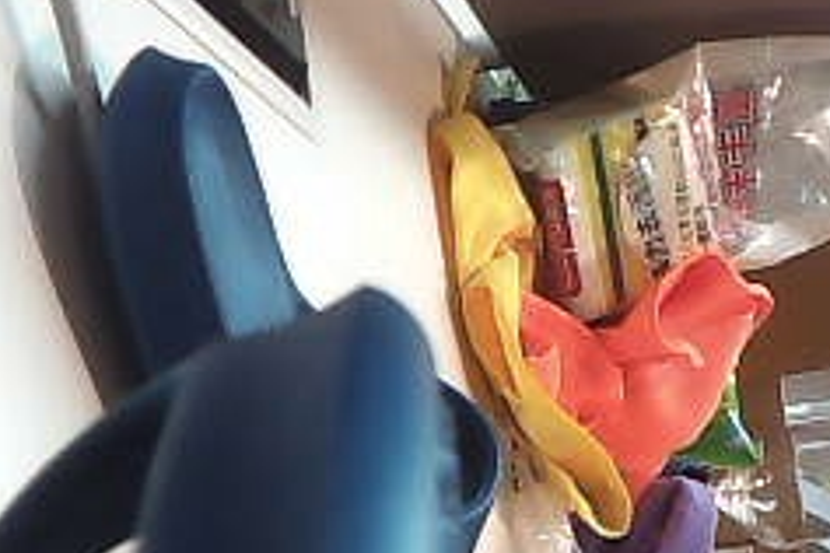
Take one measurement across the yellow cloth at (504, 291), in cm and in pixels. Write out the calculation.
Actual span ≈ 22.8 cm
Opposite edges: (443, 117), (583, 517)
Apparent span = sqrt((583 - 443)^2 + (517 - 117)^2) = 424 px
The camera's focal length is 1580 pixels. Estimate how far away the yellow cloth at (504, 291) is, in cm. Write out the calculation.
Distance from the camera = focal length * actual span / apparent span = 1580 * 22.8 / 424 = 85.0 cm
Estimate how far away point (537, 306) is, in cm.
87.3
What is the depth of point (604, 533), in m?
0.879
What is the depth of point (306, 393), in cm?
12.0
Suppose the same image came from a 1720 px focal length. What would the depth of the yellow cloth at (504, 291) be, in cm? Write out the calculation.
Distance from the camera = focal length * actual span / apparent span = 1720 * 22.8 / 424 = 92.5 cm
